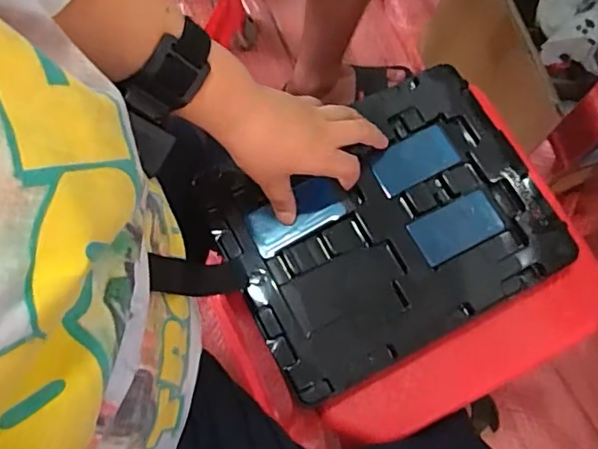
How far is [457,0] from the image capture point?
0.832m

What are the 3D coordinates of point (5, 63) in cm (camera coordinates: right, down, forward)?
(-8.9, -4.9, 16.9)

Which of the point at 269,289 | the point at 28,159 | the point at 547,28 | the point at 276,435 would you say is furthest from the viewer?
the point at 547,28

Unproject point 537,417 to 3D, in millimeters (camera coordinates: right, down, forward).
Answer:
(383, 310, 894)

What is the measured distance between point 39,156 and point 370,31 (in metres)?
1.038

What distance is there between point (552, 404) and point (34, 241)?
92.4 cm

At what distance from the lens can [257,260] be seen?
1.548 feet

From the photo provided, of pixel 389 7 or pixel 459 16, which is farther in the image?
pixel 389 7

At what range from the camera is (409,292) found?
467 mm

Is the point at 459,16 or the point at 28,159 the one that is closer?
the point at 28,159

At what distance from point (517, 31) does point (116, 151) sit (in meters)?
0.714

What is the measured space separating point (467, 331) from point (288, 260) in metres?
0.174

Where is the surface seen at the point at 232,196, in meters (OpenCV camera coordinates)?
(-0.059, -0.025, 0.493)

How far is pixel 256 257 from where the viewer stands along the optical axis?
47.3cm

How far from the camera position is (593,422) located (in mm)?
899

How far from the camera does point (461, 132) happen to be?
0.511m

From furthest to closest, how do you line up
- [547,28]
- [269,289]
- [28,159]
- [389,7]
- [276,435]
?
[389,7]
[547,28]
[269,289]
[276,435]
[28,159]

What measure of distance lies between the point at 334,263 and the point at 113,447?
237 mm

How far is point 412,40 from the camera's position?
1064mm

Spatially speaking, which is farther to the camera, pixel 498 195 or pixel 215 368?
pixel 498 195

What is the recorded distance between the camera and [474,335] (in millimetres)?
497

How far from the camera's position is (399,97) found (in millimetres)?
521

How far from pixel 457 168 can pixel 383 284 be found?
0.422 feet
